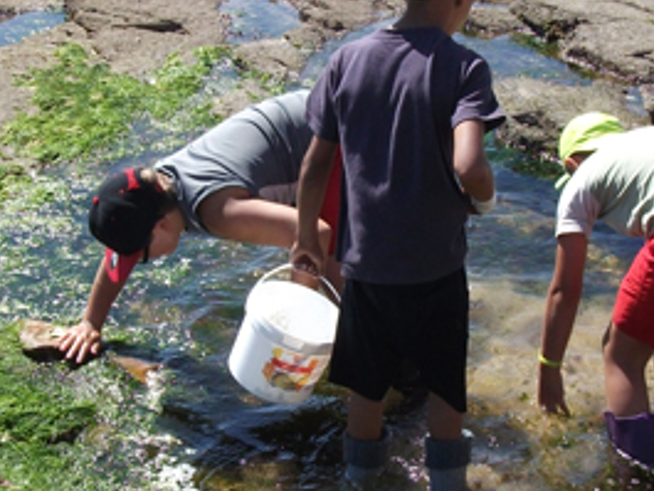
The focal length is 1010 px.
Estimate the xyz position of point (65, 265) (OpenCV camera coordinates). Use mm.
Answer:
(-1384, 111, 5459)

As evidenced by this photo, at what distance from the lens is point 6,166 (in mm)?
6504

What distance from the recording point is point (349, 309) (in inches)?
139

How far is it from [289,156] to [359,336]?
4.02ft

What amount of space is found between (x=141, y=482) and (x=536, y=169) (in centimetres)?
367

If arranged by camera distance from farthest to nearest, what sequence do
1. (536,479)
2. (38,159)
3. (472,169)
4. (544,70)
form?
(544,70) → (38,159) → (536,479) → (472,169)

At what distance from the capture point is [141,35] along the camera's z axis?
28.0 feet

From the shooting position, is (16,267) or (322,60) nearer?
(16,267)

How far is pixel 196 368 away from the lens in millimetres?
4666

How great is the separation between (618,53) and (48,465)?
575 centimetres

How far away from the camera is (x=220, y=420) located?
4.34 meters

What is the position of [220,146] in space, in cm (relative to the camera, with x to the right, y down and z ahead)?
(-46, -42, 444)

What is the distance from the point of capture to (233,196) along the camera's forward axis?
4310mm

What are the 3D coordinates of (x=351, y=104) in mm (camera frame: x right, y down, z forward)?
(82, -449, 3273)

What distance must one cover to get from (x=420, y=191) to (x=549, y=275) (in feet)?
7.80

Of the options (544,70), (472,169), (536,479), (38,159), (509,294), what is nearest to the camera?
(472,169)

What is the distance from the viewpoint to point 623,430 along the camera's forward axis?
12.4 ft

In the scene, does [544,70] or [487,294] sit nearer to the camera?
[487,294]

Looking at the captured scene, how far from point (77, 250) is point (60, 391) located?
133 centimetres

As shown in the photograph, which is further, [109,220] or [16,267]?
[16,267]

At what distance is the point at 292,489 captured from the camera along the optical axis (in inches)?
155

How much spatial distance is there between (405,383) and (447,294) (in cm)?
126

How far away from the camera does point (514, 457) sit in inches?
160
